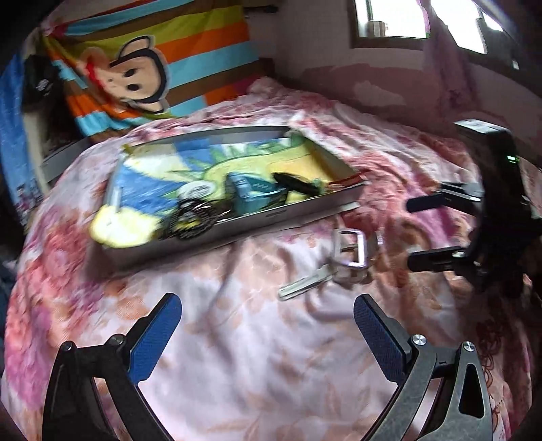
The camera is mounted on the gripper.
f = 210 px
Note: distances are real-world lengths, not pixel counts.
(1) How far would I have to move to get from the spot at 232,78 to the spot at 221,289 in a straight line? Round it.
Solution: about 169 cm
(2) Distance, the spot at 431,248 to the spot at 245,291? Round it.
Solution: about 21 cm
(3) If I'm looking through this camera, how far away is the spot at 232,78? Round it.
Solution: about 126 cm
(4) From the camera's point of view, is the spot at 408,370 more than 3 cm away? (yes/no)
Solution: yes
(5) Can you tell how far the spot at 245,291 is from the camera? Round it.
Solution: about 17 cm
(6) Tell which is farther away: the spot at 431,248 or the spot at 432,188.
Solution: the spot at 432,188
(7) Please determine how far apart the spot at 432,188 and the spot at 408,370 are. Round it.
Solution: about 36 cm
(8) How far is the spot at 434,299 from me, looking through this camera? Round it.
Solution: about 13 cm
